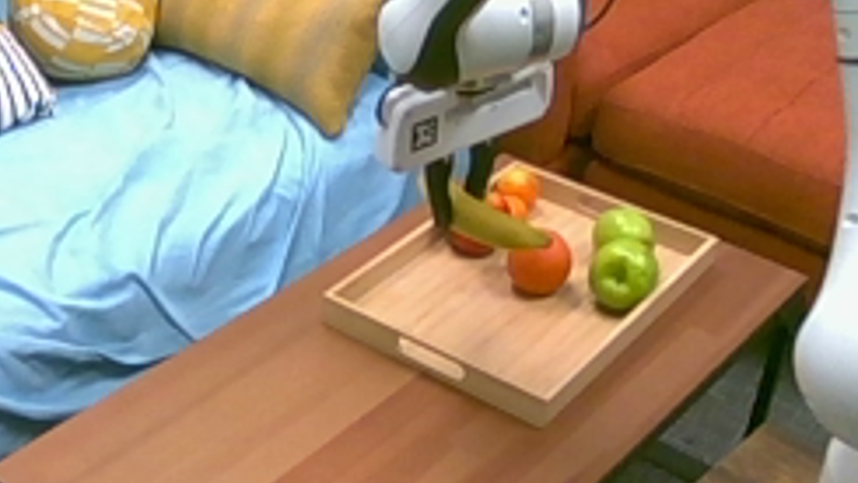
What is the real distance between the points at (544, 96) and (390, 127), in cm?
18.5
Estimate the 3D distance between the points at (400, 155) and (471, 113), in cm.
8.5
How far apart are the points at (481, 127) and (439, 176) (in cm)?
6.2
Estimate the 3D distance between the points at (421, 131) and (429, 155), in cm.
3.0
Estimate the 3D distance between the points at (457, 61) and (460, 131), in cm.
20.5
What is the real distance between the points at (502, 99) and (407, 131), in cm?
11.5
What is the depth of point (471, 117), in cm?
132.7
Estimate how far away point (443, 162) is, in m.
1.349
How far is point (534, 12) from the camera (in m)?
1.143
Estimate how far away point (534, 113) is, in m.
1.375
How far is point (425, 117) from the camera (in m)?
1.297
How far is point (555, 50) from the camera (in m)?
1.172
